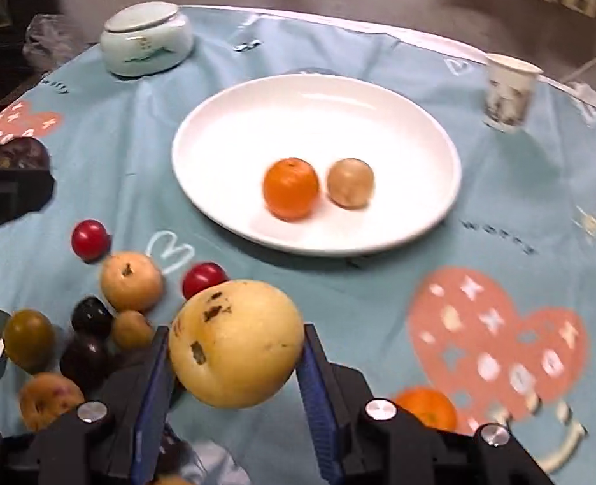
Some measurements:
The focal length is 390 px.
Nearer to camera: the yellow pear at 237,343, or the small tan fruit at 350,182? -> yellow pear
which one closer to camera, point 26,46 or point 185,184? -> point 185,184
At what distance from the camera does the orange at 290,188 appear, in centimetres? Leave out the unit. -> 28.7
